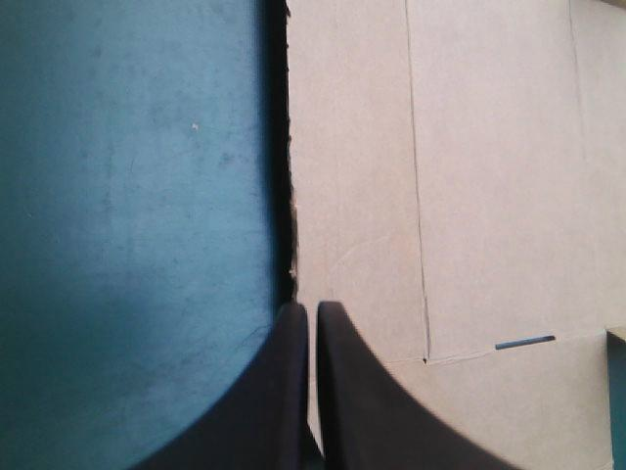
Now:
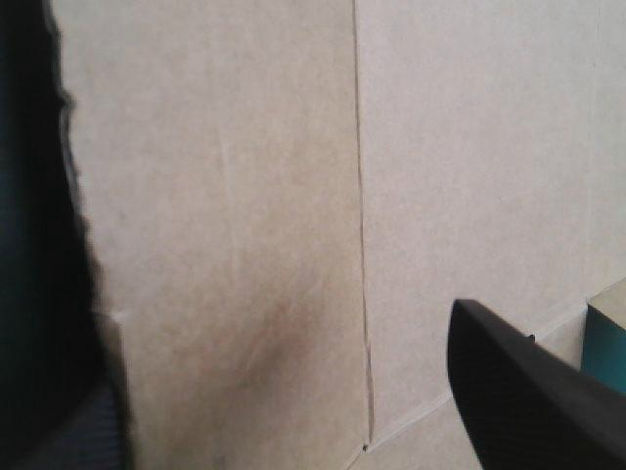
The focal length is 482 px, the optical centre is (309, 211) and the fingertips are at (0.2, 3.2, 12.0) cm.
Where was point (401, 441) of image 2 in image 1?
[450, 368]
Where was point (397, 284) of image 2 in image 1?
[443, 265]
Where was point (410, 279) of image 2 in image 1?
[451, 264]
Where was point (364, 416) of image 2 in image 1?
[424, 340]
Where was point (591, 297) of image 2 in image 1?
[611, 327]
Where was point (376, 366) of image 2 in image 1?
[431, 311]
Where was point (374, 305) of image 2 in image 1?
[428, 273]
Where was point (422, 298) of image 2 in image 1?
[461, 279]
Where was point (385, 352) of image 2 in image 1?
[438, 305]
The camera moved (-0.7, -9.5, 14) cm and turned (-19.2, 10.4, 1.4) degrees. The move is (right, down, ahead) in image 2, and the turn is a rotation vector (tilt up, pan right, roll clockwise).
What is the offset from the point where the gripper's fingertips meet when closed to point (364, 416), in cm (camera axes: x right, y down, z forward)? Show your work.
In image 1: (424, 340)
Lens distortion: small
Corrected for the turn = (424, 340) rotated by (19.2, -10.4, -1.4) degrees = (333, 172)
Parallax in y = 172 − 416 = -244 px
Pixels from centre = 172 − 211 = -39 px
Depth = (focal length × move down − pixels from centre × move ahead) / parallax = (482 × (-9.5) − (-39) × 14) / (-244) = (-4579 − (-546)) / (-244) = -4033 / (-244) = 16.5 cm
Right of the camera = (x − centre x) × depth / focal length = (364 − 309) × 16.5 / 482 = 1.9 cm
Down from the camera = (y − centre y) × depth / focal length = (416 − 211) × 16.5 / 482 = 7.0 cm
From the fingertips = (right, down, depth) − fingertips = (1.9, 7.0, 16.5) − (0.2, 3.2, 12.0) = (1.7, 3.8, 4.5) cm
Between the fingers? no
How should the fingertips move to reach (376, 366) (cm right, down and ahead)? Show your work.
In image 1: (431, 311)
Lens distortion: small
Corrected for the turn = (431, 311) rotated by (19.2, -10.4, -1.4) degrees = (340, 145)
Parallax in y = 145 − 366 = -221 px
Pixels from centre = 145 − 211 = -66 px
Depth = (focal length × move down − pixels from centre × move ahead) / parallax = (482 × (-9.5) − (-66) × 14) / (-221) = (-4579 − (-924)) / (-221) = -3655 / (-221) = 16.5 cm
Right of the camera = (x − centre x) × depth / focal length = (376 − 309) × 16.5 / 482 = 2.3 cm
Down from the camera = (y − centre y) × depth / focal length = (366 − 211) × 16.5 / 482 = 5.3 cm
From the fingertips = (right, down, depth) − fingertips = (2.3, 5.3, 16.5) − (0.2, 3.2, 12.0) = (2.1, 2.1, 4.5) cm
Between the fingers? no
